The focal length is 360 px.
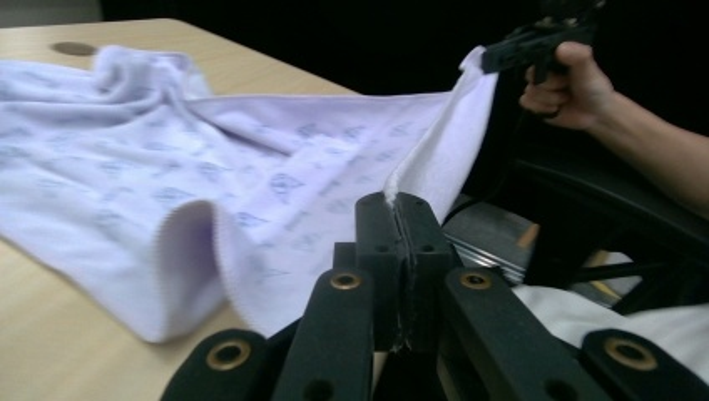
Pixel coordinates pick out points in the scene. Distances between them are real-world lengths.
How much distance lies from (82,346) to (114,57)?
0.330m

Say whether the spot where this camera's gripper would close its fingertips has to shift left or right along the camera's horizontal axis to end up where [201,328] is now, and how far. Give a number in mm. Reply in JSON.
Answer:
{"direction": "left", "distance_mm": 109}

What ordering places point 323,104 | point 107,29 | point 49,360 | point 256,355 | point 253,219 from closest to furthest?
point 256,355
point 49,360
point 253,219
point 323,104
point 107,29

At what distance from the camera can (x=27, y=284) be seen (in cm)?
22.3

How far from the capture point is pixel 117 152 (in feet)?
1.119

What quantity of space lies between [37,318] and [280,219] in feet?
0.522

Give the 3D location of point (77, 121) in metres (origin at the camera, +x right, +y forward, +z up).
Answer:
(-0.278, 0.361, 0.080)

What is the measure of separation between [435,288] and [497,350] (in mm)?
27

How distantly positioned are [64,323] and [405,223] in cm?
22.9

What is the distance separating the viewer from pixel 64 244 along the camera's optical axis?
0.819 ft

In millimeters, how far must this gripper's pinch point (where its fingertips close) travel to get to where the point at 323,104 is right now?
305

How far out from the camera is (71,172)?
0.996 feet

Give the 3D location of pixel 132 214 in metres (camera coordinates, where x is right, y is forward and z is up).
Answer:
(-0.174, 0.284, -0.011)

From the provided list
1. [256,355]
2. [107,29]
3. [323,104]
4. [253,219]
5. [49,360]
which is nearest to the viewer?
[256,355]

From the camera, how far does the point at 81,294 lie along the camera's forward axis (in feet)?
0.748

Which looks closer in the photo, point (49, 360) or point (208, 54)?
point (49, 360)

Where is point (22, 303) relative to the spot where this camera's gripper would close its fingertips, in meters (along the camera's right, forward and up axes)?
(-0.206, 0.100, -0.053)

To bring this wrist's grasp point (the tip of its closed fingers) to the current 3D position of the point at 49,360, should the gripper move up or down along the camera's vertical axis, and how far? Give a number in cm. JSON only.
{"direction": "down", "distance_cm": 7.9}

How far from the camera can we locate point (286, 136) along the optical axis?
1.303ft

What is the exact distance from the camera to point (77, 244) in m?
0.252

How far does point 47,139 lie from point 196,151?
0.126 meters

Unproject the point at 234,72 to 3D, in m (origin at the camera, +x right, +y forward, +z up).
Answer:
(-0.190, 0.572, 0.203)

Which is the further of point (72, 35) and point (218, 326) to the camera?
point (72, 35)

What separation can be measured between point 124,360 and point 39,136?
0.249 metres

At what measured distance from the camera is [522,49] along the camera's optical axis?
0.374m

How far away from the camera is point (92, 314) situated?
0.723 feet

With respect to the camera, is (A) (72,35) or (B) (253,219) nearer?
(B) (253,219)
